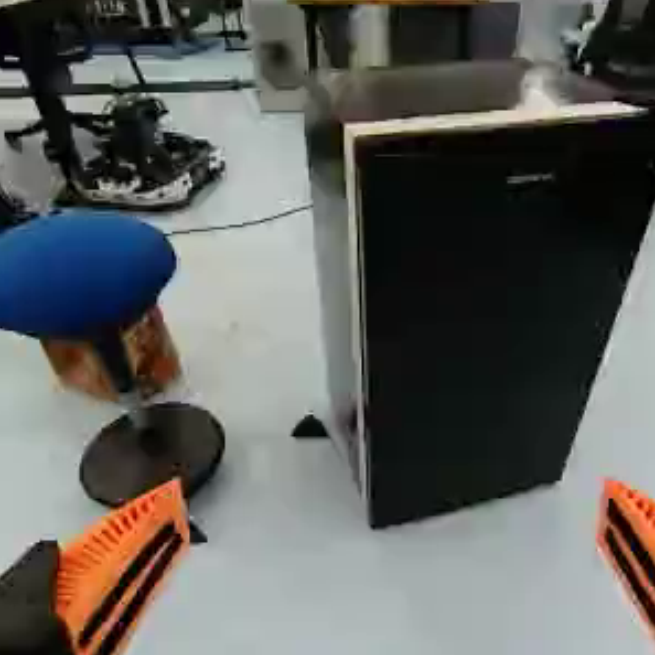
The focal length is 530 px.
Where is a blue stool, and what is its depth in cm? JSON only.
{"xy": [73, 274], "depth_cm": 79.4}
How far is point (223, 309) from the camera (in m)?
1.737
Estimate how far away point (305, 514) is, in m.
1.136
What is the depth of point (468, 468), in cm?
105.7
